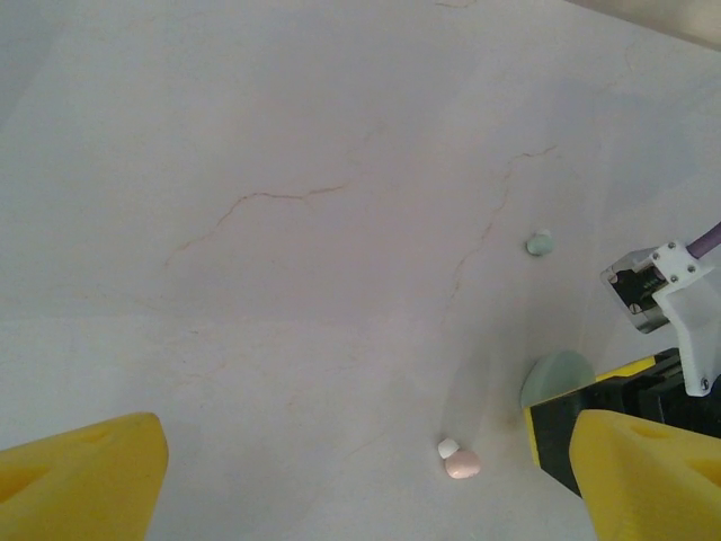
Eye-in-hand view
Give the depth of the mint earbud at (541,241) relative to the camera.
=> 35.2 cm.
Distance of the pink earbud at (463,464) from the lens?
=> 26.1 cm.
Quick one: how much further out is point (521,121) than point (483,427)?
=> 12.2 cm.
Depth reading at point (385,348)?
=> 28.1 cm.
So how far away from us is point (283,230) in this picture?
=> 28.2 cm.
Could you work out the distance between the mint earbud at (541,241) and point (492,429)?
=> 15.3 cm.
